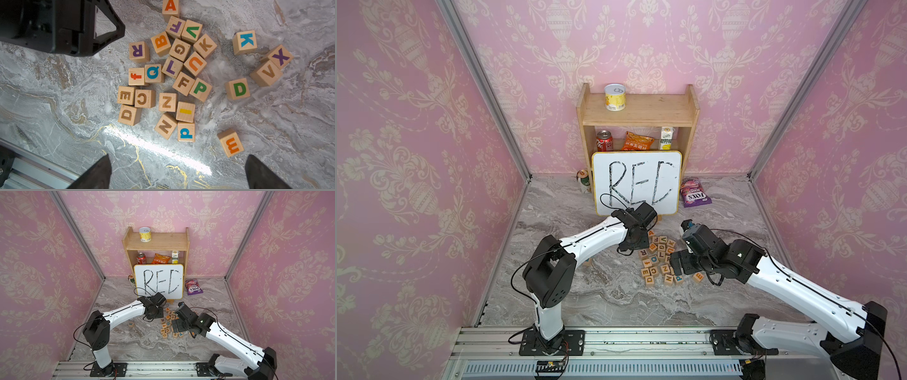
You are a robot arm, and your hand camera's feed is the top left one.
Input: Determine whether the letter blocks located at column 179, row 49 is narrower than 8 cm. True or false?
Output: true
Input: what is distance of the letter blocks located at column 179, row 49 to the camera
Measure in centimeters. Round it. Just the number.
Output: 24
